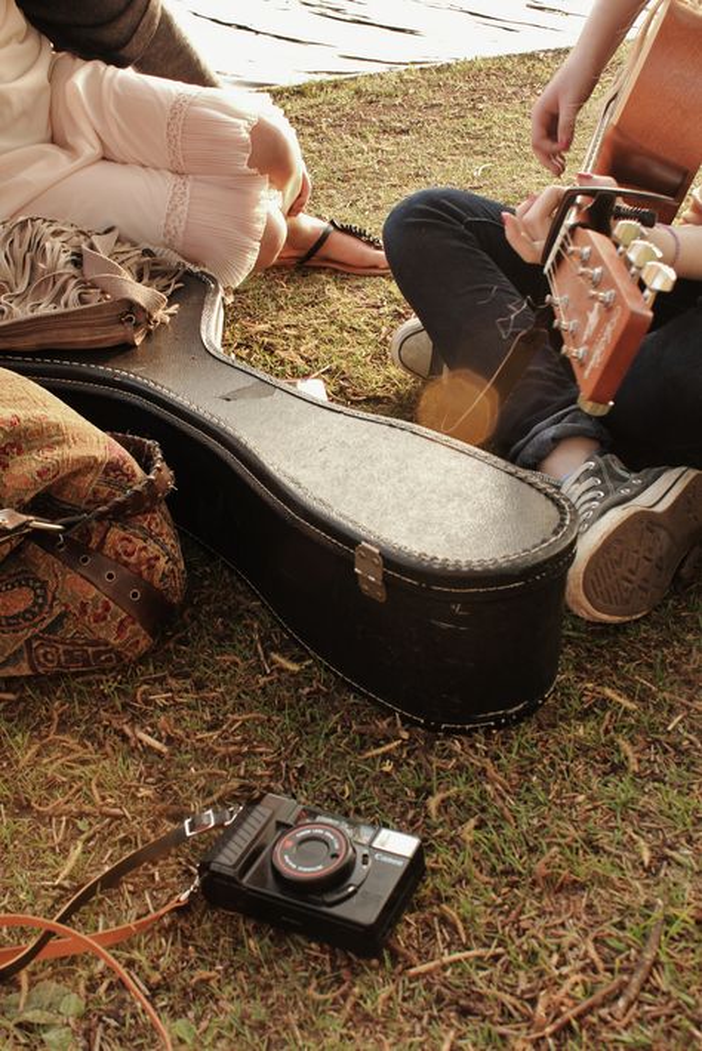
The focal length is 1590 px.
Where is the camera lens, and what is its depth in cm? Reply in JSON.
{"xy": [313, 856], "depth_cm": 102.9}
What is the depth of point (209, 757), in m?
1.153
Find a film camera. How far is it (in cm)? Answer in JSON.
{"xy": [313, 872], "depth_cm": 101.5}
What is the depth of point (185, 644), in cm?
125.0
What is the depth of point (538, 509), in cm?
114.9
